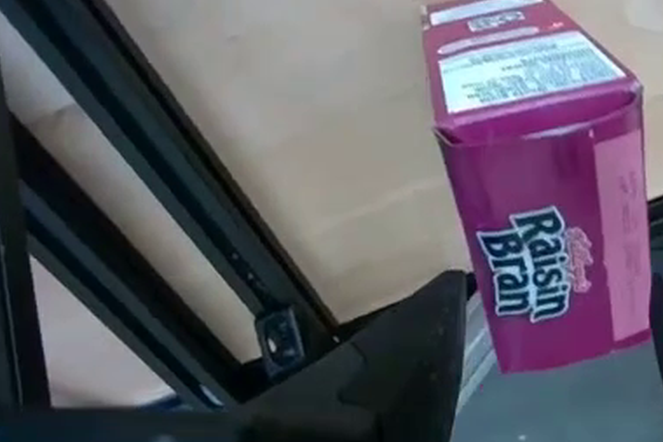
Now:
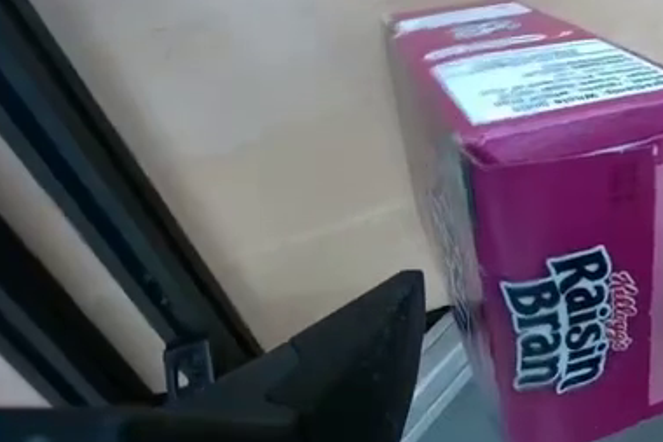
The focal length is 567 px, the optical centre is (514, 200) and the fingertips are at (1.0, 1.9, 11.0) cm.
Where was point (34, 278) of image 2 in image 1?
[139, 267]
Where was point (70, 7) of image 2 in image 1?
[159, 29]
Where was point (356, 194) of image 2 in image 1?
[402, 171]
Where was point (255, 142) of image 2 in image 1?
[316, 131]
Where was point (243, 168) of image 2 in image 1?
[307, 155]
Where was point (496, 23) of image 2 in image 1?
[507, 15]
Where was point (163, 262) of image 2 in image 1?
[249, 244]
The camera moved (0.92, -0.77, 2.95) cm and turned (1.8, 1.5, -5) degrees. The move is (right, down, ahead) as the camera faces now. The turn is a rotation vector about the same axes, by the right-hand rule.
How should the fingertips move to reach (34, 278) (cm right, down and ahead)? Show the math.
Match in image 1: (139, 267)
Lens distortion: small
Corrected for the turn = (139, 267) rotated by (-1.8, -1.5, 5) degrees = (111, 252)
Shift in x = 111 - 34 = 77 px
Pixels from centre = 111 - 514 = -403 px
Depth = (focal length × move right - pixels from centre × move ahead) / shift = (567 × 0.92 - (-403) × 2.95) / 77 = (521.64 - (-1188.85)) / 77 = 1710.49 / 77 = 22.2 cm
Right of the camera ≈ -19.1 cm
Down from the camera ≈ 3.1 cm
From the fingertips = (right, down, depth) - fingertips = (-19.1, 3.1, 22.2) - (1.0, 1.9, 11.0) = (-20.1, 1.2, 11.2) cm
Between the fingers? no
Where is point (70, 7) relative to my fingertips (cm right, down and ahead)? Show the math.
Match in image 1: (159, 29)
Lens distortion: small
Corrected for the turn = (159, 29) rotated by (-1.8, -1.5, 5) degrees = (157, 15)
Shift in x = 157 - 70 = 87 px
Pixels from centre = 157 - 514 = -357 px
Depth = (focal length × move right - pixels from centre × move ahead) / shift = (567 × 0.92 - (-357) × 2.95) / 87 = (521.64 - (-1053.15)) / 87 = 1574.79 / 87 = 18.1 cm
Right of the camera ≈ -14.4 cm
Down from the camera ≈ -6.2 cm
From the fingertips = (right, down, depth) - fingertips = (-14.4, -6.2, 18.1) - (1.0, 1.9, 11.0) = (-15.4, -8.1, 7.1) cm
Between the fingers? no
